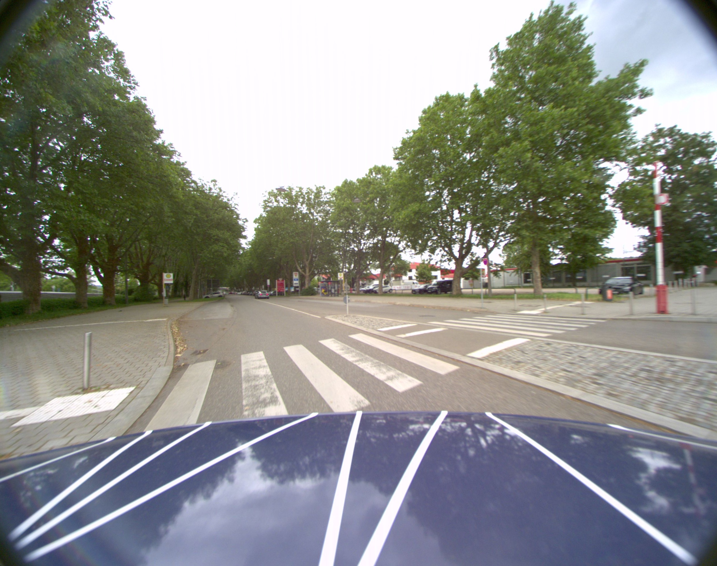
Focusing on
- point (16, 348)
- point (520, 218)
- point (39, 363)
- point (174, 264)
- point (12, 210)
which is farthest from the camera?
point (174, 264)

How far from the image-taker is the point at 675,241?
989 inches

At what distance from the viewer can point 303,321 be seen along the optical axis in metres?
12.5

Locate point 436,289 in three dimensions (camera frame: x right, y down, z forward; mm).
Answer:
(10247, 500, 33818)

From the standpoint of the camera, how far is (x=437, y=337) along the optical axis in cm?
807

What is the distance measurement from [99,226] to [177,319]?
650 centimetres

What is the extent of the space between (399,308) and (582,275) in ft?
104

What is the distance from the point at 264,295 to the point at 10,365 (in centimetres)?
3985

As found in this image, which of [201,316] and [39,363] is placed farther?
[201,316]

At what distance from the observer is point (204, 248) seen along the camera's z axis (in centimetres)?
3529

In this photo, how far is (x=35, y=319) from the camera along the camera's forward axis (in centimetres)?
1571

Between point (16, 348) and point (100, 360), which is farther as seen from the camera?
point (16, 348)

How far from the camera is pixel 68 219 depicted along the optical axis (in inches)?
504

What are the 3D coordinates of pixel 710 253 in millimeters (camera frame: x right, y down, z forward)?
(34888, -3228, 25069)

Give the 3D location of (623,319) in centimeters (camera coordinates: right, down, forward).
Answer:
(1118, 141, 1068)

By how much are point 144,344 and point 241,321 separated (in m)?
6.25

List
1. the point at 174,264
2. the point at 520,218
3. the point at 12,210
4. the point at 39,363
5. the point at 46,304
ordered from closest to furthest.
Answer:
the point at 39,363
the point at 12,210
the point at 520,218
the point at 46,304
the point at 174,264

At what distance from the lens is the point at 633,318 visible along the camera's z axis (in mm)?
10094

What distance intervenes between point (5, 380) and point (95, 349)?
238 cm

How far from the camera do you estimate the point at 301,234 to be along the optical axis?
155 feet

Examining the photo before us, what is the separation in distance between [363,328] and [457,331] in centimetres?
350

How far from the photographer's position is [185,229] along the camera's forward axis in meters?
33.4

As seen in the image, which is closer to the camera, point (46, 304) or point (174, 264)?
point (46, 304)
